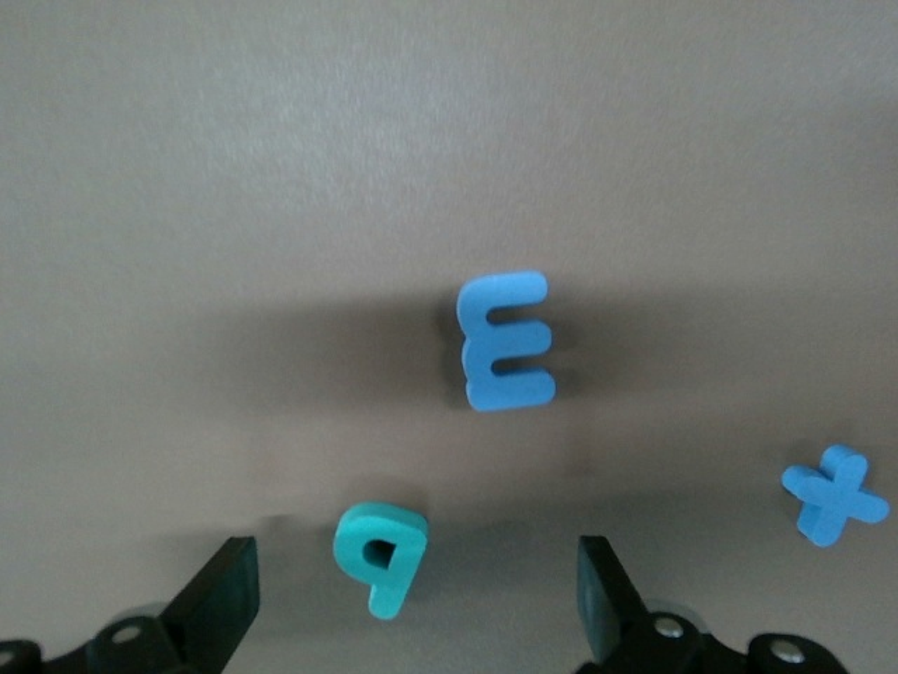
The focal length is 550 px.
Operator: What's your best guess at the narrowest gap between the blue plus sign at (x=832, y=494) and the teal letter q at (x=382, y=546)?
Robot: 0.107 m.
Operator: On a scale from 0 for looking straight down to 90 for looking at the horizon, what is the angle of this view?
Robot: 11 deg.
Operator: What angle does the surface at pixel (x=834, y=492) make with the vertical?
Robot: 83 deg.
